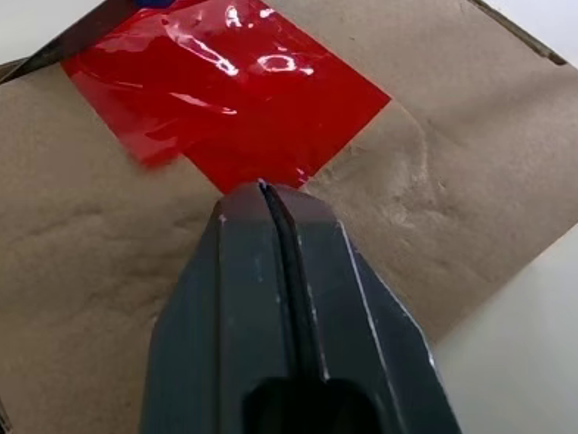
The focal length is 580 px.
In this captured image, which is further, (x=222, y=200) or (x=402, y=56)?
(x=402, y=56)

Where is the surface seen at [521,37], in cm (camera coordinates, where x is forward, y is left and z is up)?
(14.8, -5.8, 4.5)

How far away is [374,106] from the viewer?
0.12m

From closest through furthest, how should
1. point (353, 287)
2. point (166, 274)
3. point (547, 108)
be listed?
point (353, 287), point (166, 274), point (547, 108)

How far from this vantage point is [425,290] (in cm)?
10.6

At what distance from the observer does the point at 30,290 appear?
0.291 ft

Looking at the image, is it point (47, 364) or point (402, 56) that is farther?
point (402, 56)

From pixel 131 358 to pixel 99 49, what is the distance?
0.07 m

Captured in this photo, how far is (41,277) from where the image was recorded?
0.09 metres

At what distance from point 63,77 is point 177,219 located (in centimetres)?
4.1

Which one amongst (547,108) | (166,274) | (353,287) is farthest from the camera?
(547,108)

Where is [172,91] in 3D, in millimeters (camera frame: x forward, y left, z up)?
(115, 24, 26)

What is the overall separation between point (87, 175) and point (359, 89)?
0.06 metres

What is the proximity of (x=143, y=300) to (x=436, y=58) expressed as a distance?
0.09 metres

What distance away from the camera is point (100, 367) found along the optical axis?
85 millimetres

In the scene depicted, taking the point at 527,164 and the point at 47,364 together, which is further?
the point at 527,164

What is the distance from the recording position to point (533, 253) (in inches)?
4.44

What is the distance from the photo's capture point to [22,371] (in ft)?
0.27

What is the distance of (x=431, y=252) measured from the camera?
0.11m

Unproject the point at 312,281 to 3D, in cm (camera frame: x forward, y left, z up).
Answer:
(6.7, -0.2, -0.7)

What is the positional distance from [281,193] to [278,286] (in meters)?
0.03

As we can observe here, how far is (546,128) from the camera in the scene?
0.13 m

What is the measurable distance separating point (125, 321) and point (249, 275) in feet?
0.11
